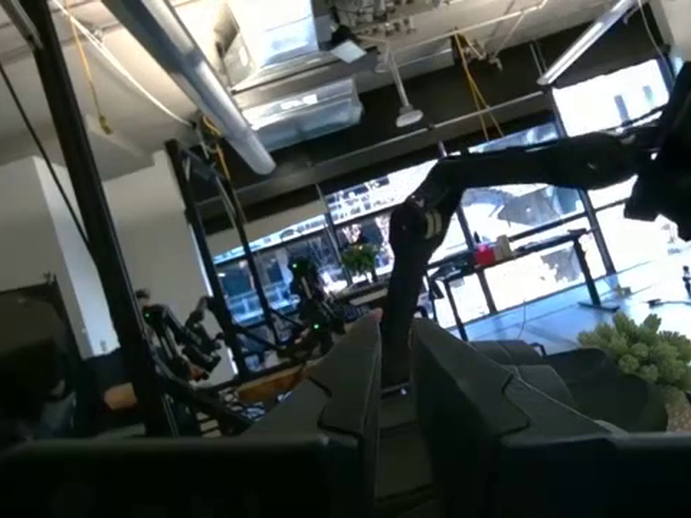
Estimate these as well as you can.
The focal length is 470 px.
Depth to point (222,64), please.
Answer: 2984 mm
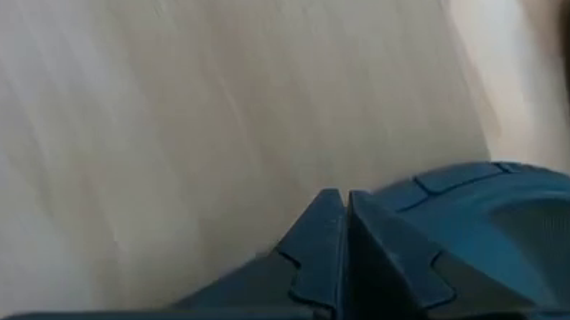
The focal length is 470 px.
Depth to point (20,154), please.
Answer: 249 mm
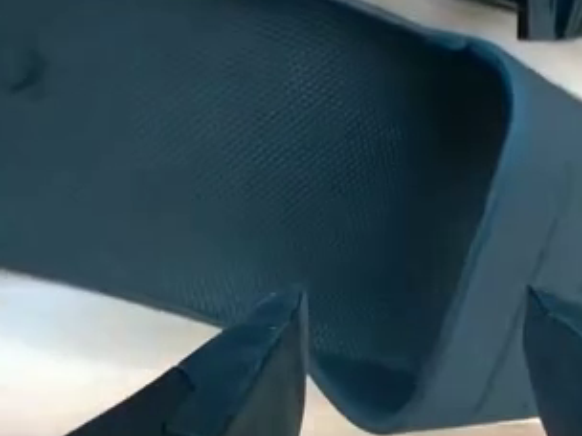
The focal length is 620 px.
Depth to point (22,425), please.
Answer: 176 mm
